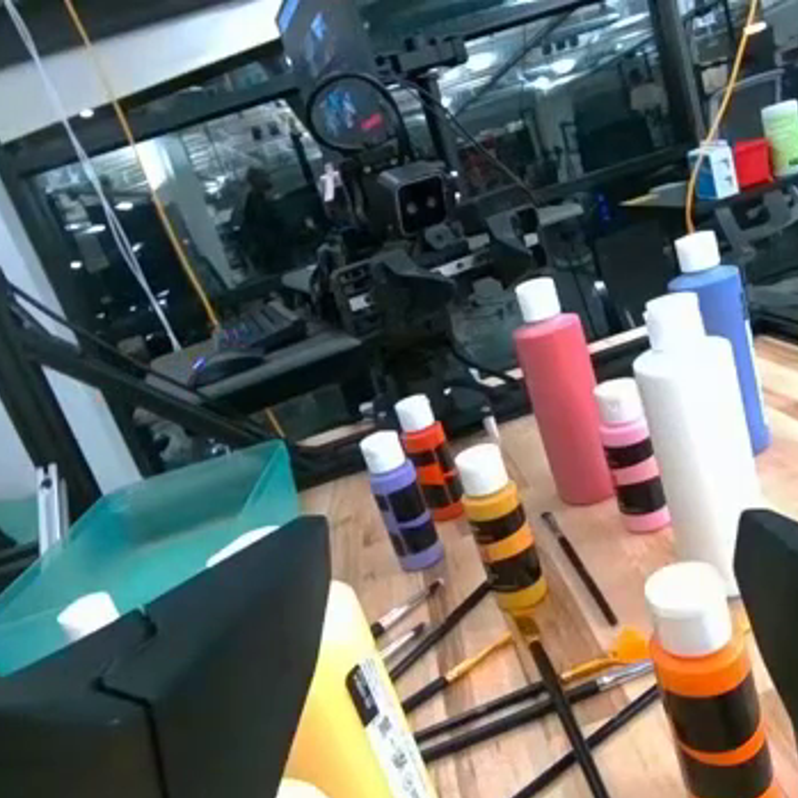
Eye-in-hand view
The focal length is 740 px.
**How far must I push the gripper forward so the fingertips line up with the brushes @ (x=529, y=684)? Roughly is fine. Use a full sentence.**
Ignoring sideways offset, the brushes @ (x=529, y=684) are ahead of the fingertips along the gripper's pointing direction by 8 in.

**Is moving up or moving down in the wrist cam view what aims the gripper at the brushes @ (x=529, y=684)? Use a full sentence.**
For the fingers to point right at the brushes @ (x=529, y=684), the wrist-cam view says move down.

